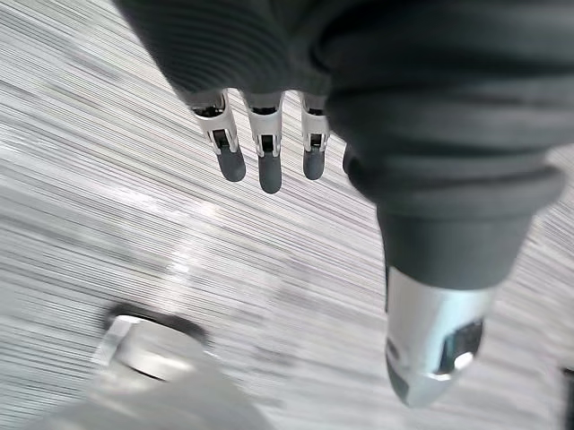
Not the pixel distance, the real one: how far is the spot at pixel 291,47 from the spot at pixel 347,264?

about 0.558 m

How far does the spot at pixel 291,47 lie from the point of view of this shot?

about 0.064 m

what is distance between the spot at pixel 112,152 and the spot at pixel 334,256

about 0.456 m

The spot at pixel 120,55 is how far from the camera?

about 0.472 m

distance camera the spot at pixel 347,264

about 0.593 m

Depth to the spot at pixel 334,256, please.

about 0.583 m

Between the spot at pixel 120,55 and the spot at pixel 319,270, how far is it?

about 0.543 m

